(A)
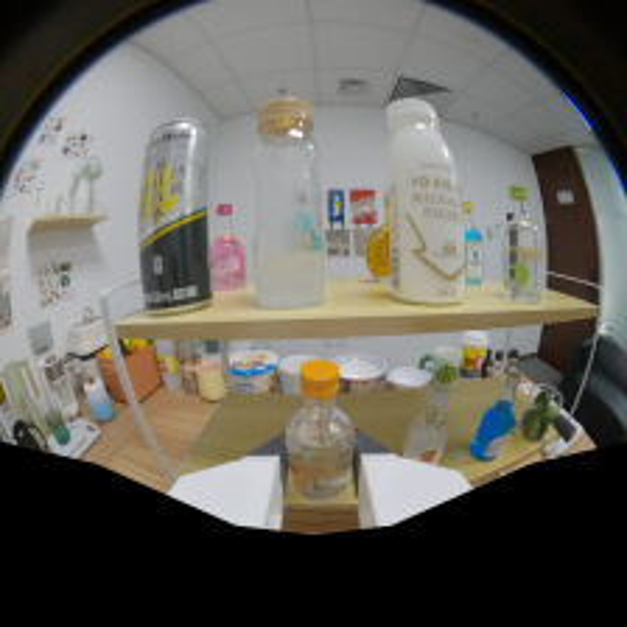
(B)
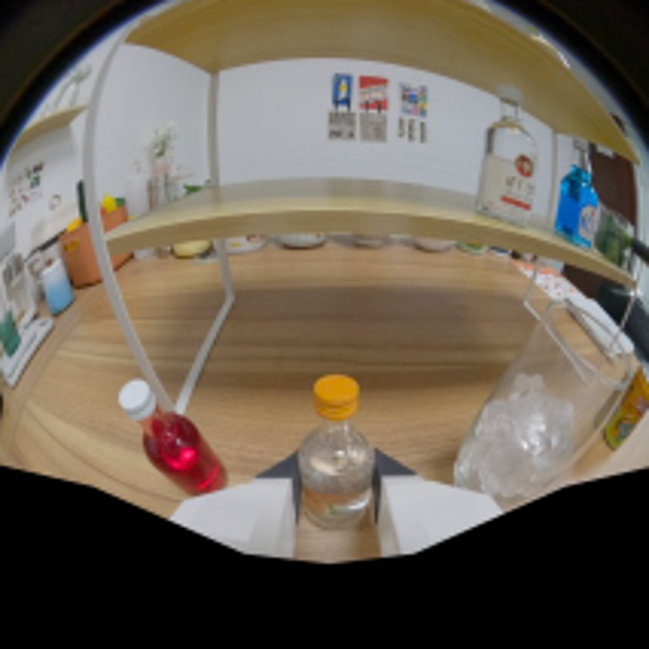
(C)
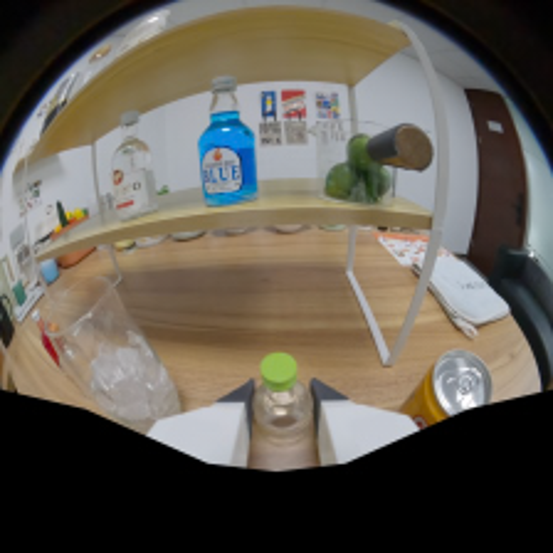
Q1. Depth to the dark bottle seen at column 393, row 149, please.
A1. 64 mm

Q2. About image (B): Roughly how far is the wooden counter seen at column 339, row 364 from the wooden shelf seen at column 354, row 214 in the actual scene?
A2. 174 mm

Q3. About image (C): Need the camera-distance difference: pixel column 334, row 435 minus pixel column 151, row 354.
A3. -65 mm

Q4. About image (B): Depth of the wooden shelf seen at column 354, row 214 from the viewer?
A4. 105 mm

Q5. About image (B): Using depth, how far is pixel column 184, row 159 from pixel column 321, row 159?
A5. 929 mm

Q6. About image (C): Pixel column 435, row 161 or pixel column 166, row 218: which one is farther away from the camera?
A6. Pixel column 435, row 161

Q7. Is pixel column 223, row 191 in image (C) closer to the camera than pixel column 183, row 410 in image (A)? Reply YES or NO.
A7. YES

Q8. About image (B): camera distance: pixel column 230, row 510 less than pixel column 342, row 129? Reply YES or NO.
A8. YES

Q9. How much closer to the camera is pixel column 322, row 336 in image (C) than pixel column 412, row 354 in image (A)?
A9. 1812 mm

